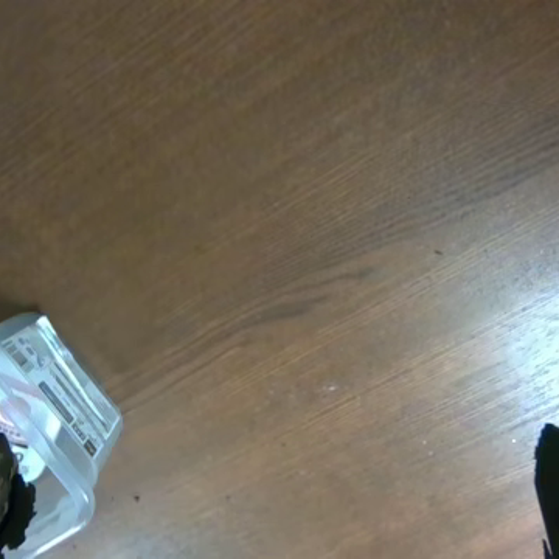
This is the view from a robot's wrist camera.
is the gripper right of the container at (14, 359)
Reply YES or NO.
YES
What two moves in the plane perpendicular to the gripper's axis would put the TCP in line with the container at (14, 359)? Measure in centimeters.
left by 14.6 and down by 9.8
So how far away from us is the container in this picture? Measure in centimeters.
30.0
